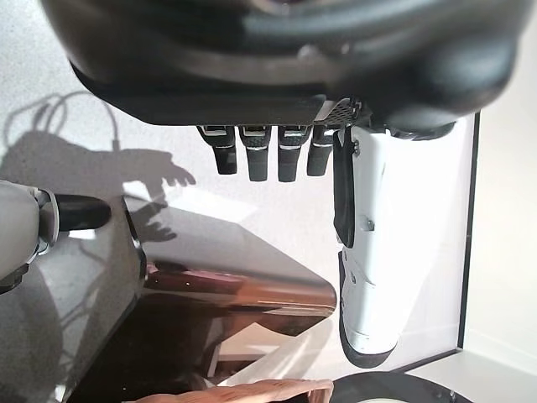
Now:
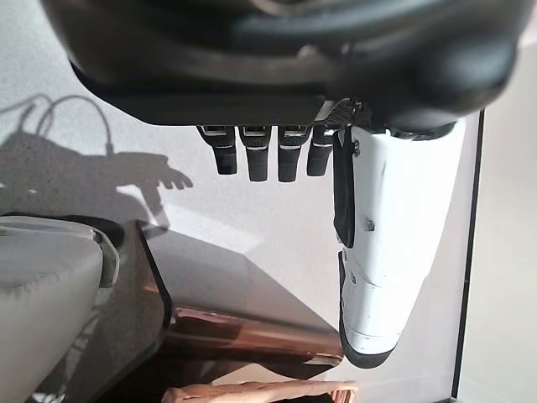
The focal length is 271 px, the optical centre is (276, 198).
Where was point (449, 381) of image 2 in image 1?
[455, 332]
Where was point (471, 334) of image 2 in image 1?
[474, 287]
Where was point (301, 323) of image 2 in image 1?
[292, 277]
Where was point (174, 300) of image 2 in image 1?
[148, 258]
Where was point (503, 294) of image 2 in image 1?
[505, 245]
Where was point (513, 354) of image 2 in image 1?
[516, 302]
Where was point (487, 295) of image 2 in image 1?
[489, 248]
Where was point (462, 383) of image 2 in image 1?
[468, 333]
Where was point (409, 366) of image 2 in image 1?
[414, 321]
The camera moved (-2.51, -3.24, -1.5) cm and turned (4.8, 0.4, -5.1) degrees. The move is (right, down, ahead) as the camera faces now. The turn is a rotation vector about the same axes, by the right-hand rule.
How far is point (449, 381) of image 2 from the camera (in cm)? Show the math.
In image 1: (455, 332)
Lens distortion: small
Without the rotation = (455, 332) rotated by (-4.8, -0.4, 5.1) degrees = (447, 377)
Disparity in y = 377 - 381 = -4 px, too small to triangulate
Depth ≈ 167.2 cm
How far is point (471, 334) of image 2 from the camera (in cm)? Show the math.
In image 1: (474, 287)
Lens distortion: small
Without the rotation = (474, 287) rotated by (-4.8, -0.4, 5.1) degrees = (468, 330)
Disparity in y = 330 - 334 = -4 px, too small to triangulate
Depth ≈ 166.5 cm
